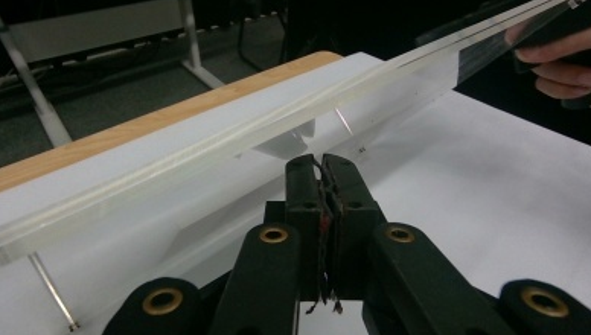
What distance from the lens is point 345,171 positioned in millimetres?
99

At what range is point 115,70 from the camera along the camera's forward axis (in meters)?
1.80

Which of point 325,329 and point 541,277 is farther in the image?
point 541,277

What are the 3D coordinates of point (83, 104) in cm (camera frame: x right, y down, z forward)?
(-102.0, -30.3, 155.2)

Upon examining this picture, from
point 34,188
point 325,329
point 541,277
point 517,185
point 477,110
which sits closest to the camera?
point 325,329

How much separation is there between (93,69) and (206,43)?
0.68 metres

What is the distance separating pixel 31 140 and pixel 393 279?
5.540ft

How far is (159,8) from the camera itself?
1.58 meters

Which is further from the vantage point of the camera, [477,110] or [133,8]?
[133,8]

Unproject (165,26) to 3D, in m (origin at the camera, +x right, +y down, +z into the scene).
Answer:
(-0.654, -0.706, 1.642)

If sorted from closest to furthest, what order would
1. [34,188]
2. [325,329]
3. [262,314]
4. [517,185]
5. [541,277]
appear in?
1. [262,314]
2. [325,329]
3. [541,277]
4. [34,188]
5. [517,185]

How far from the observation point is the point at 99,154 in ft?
1.21

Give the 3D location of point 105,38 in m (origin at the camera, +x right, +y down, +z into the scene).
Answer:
(-0.884, -0.599, 1.513)

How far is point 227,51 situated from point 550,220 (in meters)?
1.98

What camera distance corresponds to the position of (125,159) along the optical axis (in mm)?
365

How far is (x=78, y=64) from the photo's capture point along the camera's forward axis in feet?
5.81

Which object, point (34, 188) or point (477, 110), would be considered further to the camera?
point (477, 110)

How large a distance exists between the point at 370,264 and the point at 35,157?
1.475 feet

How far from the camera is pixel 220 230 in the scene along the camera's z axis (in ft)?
0.98

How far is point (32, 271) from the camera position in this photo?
25.7cm

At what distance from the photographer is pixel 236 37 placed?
7.205 ft

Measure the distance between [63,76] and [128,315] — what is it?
2069 mm

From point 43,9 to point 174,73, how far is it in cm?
61.3
